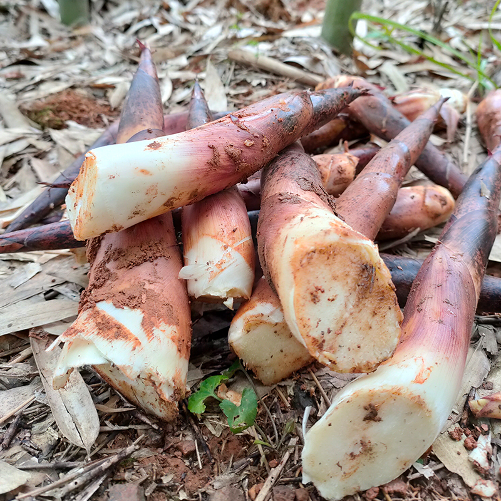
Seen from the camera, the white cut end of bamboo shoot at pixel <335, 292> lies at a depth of 0.35 metres.
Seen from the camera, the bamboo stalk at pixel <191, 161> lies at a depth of 0.41 metres.
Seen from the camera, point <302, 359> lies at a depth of 0.42 metres.
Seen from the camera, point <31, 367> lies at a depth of 0.45 metres.
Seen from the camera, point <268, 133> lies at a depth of 0.44 metres.
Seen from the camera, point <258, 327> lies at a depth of 0.40 metres.
